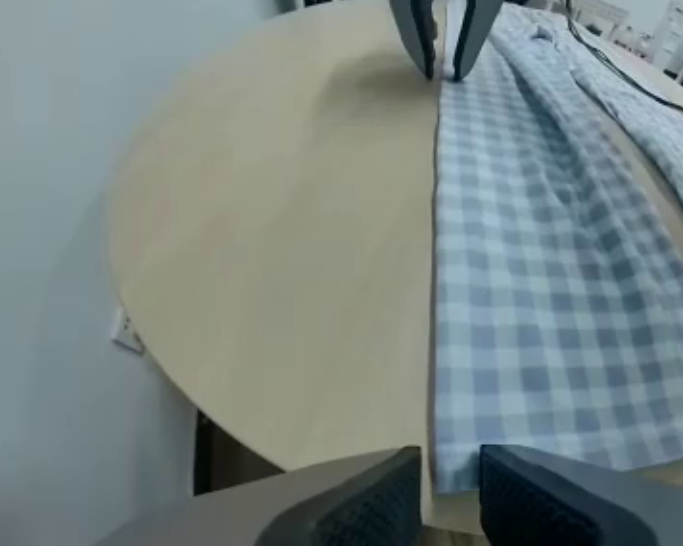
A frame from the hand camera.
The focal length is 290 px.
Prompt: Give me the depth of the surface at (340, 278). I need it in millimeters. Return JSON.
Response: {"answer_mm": 144}

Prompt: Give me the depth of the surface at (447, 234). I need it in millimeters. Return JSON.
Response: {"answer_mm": 147}

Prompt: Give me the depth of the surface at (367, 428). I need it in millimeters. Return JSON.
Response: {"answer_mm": 105}

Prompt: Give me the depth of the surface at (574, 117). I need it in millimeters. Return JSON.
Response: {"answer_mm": 203}

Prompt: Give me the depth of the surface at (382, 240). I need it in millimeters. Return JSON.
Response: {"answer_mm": 152}

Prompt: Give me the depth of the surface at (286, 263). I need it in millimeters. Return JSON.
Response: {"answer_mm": 155}

